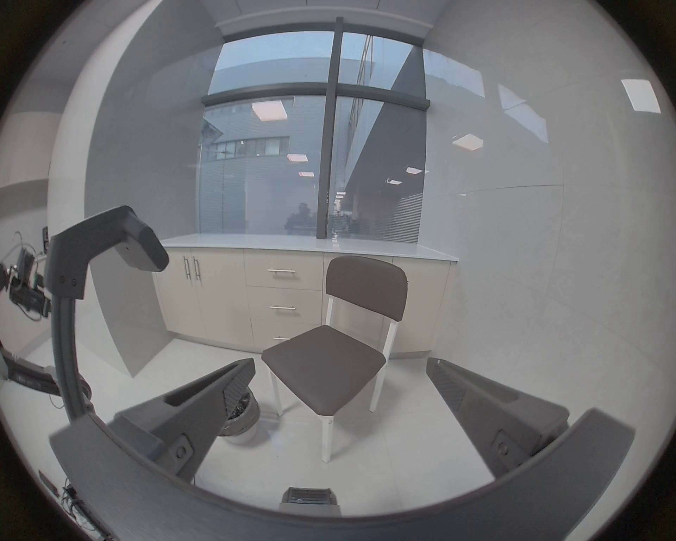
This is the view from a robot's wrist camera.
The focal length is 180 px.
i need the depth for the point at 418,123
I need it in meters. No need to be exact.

1.22 m, roughly.

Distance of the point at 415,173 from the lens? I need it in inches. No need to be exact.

Its depth is about 53 in.

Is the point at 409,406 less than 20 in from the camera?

No

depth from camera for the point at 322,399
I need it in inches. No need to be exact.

19 in, roughly.

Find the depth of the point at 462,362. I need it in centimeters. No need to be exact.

Approximately 83 cm.

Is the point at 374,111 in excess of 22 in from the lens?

Yes

